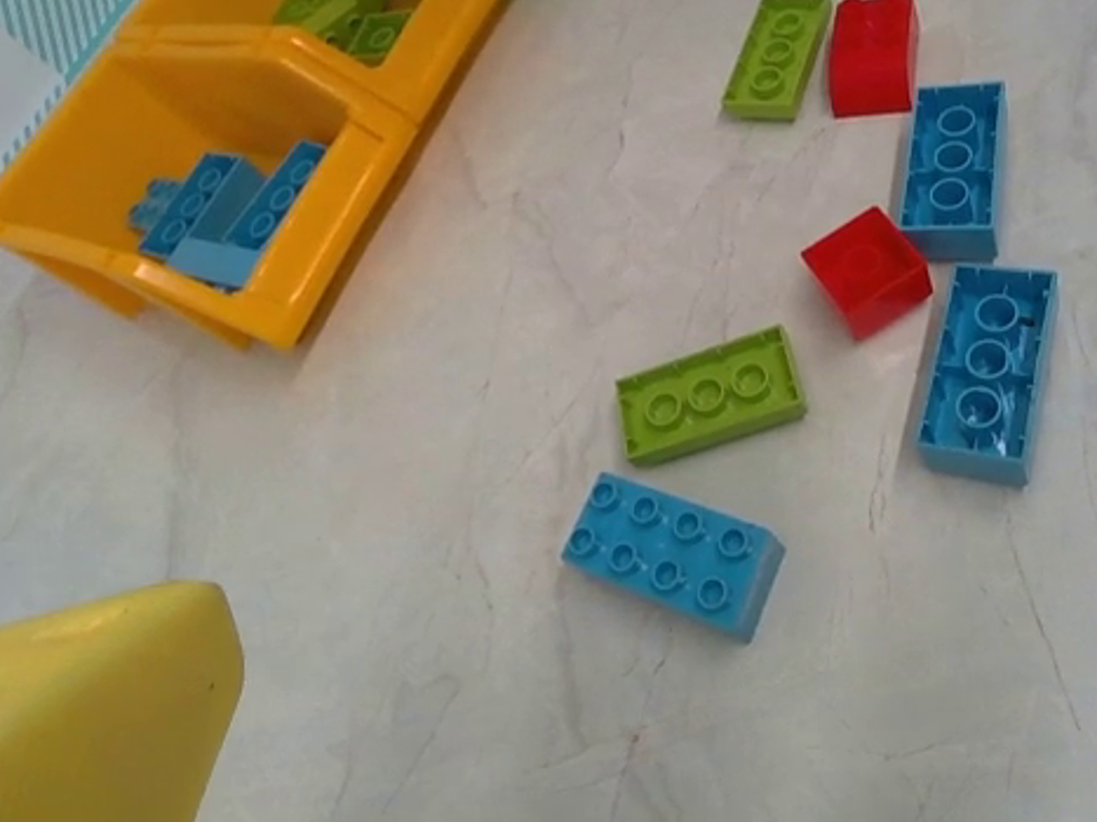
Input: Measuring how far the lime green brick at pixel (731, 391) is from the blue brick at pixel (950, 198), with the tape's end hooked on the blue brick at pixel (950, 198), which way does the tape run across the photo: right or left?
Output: Left
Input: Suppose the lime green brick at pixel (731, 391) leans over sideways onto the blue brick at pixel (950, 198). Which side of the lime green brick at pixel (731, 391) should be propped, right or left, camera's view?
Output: Right
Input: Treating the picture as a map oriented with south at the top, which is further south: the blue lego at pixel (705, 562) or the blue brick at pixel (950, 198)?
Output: The blue brick
